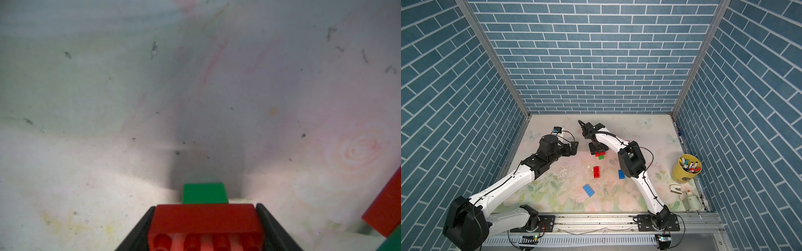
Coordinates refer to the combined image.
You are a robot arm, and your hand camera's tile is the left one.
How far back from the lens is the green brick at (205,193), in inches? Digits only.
4.1
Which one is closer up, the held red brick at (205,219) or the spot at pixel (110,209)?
held red brick at (205,219)
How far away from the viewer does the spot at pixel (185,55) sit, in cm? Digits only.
8.4
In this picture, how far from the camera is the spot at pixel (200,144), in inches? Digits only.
4.0
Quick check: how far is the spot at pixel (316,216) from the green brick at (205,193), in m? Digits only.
0.118
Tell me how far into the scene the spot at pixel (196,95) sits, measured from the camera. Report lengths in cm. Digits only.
9.1
